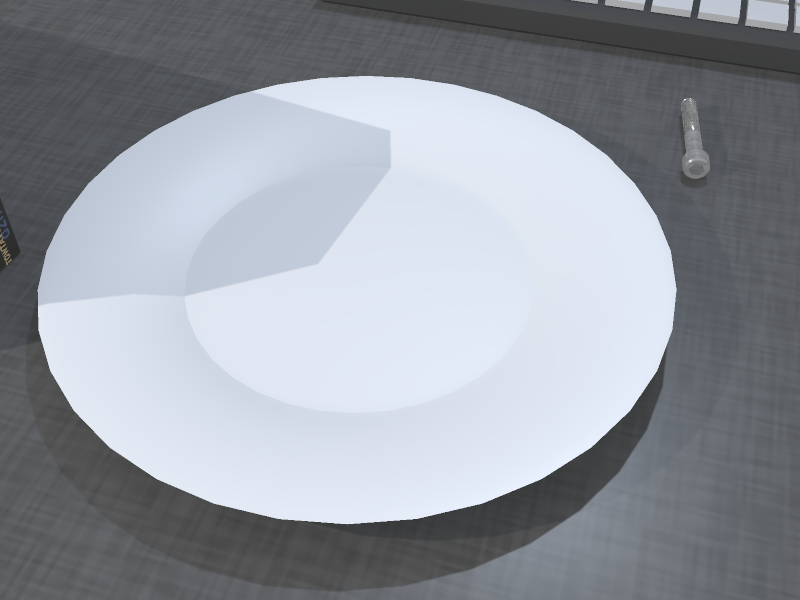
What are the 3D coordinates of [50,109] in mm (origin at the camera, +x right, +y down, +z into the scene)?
(-136, -74, 386)

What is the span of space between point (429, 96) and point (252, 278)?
10.5 centimetres

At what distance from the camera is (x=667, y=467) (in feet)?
0.885

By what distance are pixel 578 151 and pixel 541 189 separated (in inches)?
0.85

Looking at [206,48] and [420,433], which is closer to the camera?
[420,433]

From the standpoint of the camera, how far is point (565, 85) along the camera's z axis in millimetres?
397

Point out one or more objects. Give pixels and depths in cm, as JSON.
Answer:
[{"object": "plate", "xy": [356, 299], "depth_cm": 30.8}]

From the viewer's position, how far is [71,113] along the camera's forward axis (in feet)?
1.259

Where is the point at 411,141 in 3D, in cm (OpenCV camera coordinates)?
(0.4, -5.7, 35.7)

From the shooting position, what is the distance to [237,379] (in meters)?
0.286

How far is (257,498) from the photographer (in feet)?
0.808

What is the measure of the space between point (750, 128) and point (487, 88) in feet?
0.334

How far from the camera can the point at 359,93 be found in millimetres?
370

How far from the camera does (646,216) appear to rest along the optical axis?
320 millimetres

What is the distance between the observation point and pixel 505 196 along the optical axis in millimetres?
339

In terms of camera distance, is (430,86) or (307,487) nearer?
(307,487)

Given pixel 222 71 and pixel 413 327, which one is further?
pixel 222 71

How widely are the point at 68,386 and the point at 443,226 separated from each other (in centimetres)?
13.1
